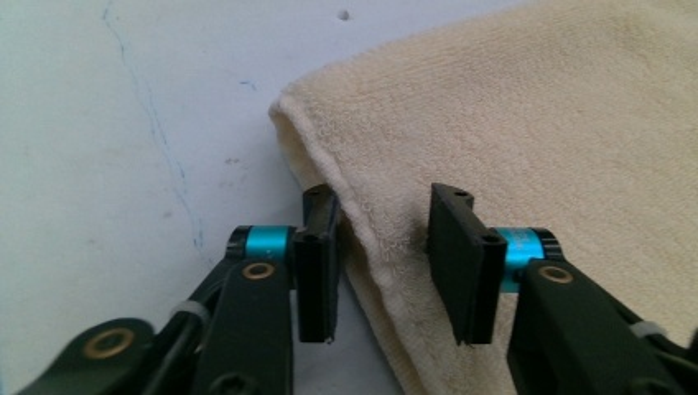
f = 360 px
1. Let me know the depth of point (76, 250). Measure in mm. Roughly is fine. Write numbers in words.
one hundred two millimetres
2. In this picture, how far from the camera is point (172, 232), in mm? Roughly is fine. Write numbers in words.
one hundred seven millimetres
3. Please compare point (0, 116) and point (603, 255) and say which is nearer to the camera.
point (603, 255)
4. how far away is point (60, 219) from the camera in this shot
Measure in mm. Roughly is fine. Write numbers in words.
one hundred six millimetres
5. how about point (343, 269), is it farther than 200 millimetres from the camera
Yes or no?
no
